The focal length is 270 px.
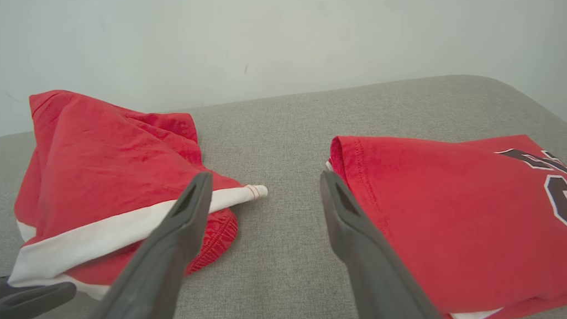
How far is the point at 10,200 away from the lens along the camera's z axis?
0.296 meters

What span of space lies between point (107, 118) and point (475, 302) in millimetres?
308

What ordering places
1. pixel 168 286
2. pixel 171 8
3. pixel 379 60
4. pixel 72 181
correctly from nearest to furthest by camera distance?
pixel 168 286 < pixel 72 181 < pixel 171 8 < pixel 379 60

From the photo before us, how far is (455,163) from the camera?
0.220 meters

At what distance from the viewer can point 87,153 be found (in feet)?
0.667

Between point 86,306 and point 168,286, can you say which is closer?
point 168,286

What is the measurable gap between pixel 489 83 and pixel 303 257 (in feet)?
1.369

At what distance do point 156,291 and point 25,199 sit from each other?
249mm

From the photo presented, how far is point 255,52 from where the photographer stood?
1.751 feet

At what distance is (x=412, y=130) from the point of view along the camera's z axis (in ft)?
1.046

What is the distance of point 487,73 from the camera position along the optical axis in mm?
568

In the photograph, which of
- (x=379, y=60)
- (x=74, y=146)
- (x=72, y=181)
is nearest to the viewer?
(x=72, y=181)

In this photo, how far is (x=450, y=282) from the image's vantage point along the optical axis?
0.540ft

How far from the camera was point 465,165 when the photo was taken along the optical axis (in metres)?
0.218

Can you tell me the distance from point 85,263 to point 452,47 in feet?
2.156

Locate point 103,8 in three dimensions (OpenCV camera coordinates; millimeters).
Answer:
(-338, -282, 474)

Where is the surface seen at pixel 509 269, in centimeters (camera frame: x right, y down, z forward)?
(14.1, 6.8, 16.9)

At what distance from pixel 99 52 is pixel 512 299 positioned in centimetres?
69.7

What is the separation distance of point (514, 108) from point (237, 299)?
40.5 cm

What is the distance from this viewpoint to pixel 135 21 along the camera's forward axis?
49.1 cm

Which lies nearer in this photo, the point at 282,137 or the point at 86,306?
the point at 86,306

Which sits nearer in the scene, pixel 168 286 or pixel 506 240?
pixel 168 286

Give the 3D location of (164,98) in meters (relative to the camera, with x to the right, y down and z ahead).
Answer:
(-0.266, -0.138, 0.592)
